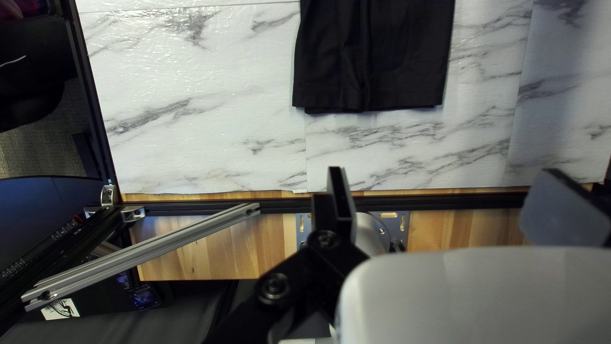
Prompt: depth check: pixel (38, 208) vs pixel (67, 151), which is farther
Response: pixel (67, 151)

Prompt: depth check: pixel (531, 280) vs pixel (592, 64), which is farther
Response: pixel (592, 64)

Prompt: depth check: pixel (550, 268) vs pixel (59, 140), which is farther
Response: pixel (59, 140)

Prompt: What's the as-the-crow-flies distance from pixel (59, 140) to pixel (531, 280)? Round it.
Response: 177 cm

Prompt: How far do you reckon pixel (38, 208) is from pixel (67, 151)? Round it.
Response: 82 cm

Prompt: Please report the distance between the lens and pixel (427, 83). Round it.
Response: 47 cm

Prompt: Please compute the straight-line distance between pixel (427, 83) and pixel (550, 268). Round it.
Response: 44 cm

